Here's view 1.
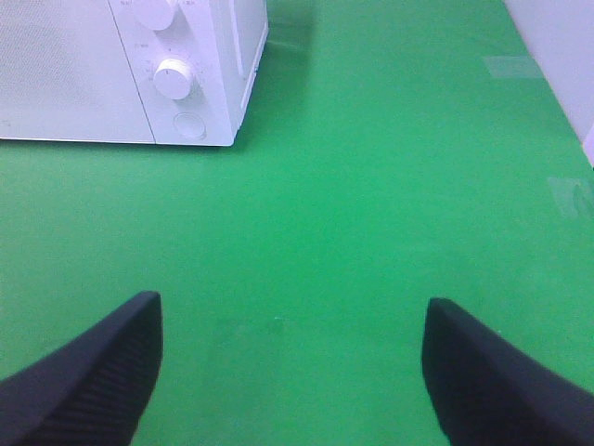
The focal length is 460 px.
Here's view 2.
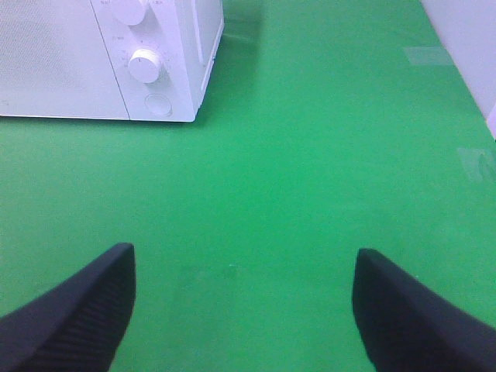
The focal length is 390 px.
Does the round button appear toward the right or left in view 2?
Left
